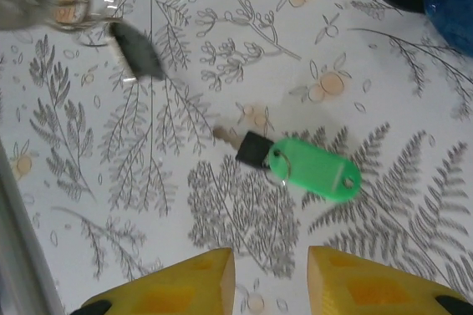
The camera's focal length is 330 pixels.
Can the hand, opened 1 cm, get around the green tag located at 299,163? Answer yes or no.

no

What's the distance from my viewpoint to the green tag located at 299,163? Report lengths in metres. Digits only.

0.167

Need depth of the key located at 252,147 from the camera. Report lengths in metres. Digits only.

0.175

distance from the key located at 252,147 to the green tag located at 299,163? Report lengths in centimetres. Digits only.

2.7

